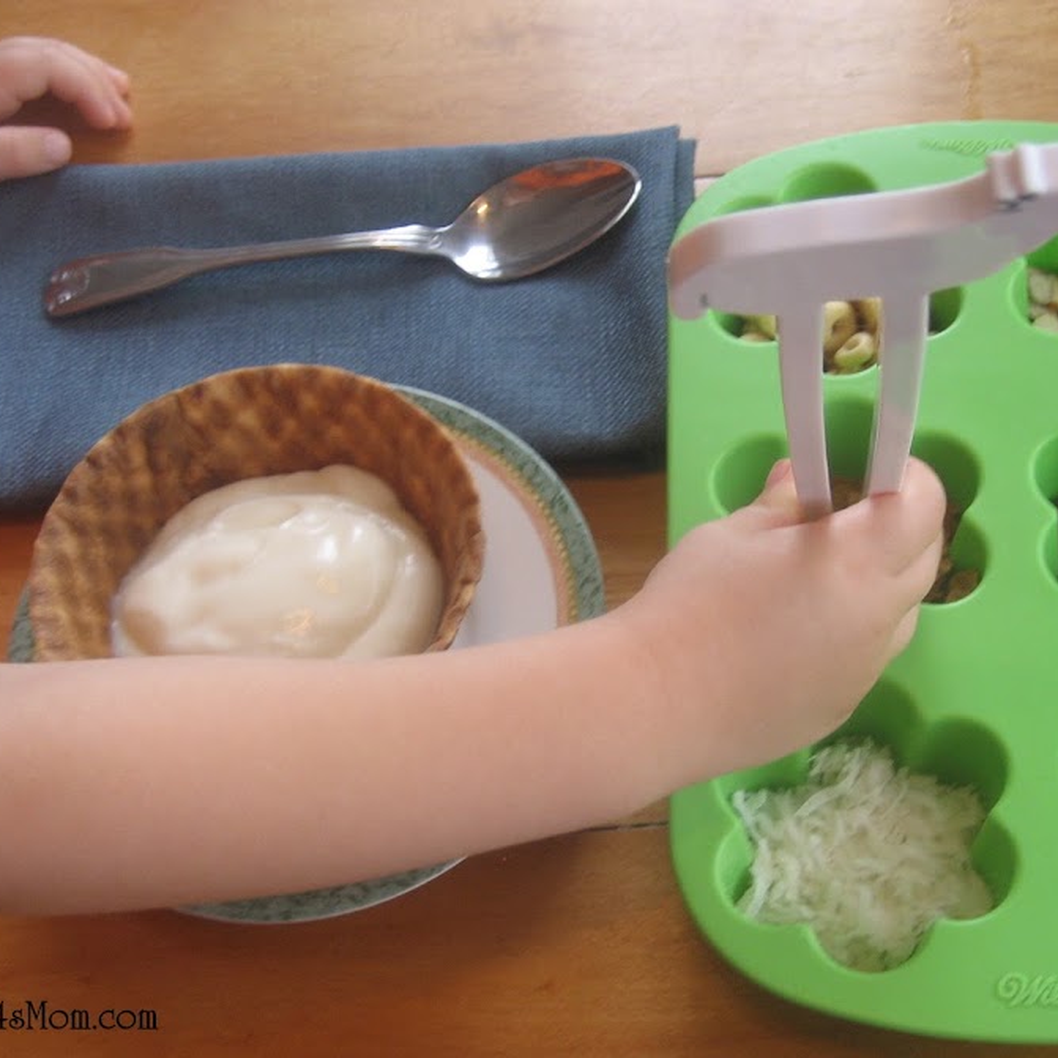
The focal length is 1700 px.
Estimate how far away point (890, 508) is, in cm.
41.9
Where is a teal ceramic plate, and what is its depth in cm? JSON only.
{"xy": [502, 609], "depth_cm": 49.0}
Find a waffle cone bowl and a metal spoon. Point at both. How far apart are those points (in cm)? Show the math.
Waffle cone bowl: at (227, 454), depth ~ 49.8 cm
Metal spoon: at (469, 242), depth ~ 56.8 cm
Gap in the image plane ~ 9.8 cm
Depth gap = 56.8 - 49.8 = 7.0 cm
Straight-line distance = sqrt(gap in the image plane**2 + depth gap**2) = sqrt(9.8**2 + 7.0**2) = 12.0 cm
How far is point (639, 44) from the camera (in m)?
0.611
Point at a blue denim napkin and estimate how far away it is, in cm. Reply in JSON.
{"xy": [369, 316], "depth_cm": 56.0}
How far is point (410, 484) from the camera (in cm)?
48.8
